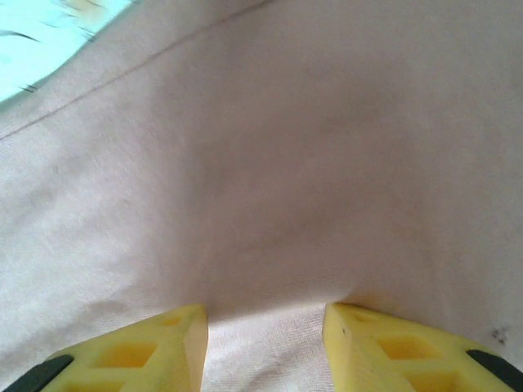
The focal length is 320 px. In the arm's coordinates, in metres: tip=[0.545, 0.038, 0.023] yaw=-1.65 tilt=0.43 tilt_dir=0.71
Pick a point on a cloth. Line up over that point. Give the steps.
Cloth: pixel (260, 161)
Spot straight below the gripper: (273, 308)
Error right in the image ≈ -0.003 m
Error up in the image ≈ 0.045 m
Image right, in the arm's axes = (cos(yaw), sin(yaw)) = (cos(-1.65), sin(-1.65)) = (-0.079, -0.997)
Image up, in the arm's axes = (-sin(yaw), cos(yaw)) = (0.997, -0.079)
Move = error right × image right + error up × image up = -0.003 × (-0.079, -0.997) + 0.045 × (0.997, -0.079) = (0.045, -0.001) m
Target = tip + move = (0.545, 0.038) + (0.045, -0.001) = (0.590, 0.037) m
Distance to move = √(0.045² + (-0.001)²) = 0.045 m
Lined up already (within 0.02 m)? 0.045 ≥ 0.02, so no
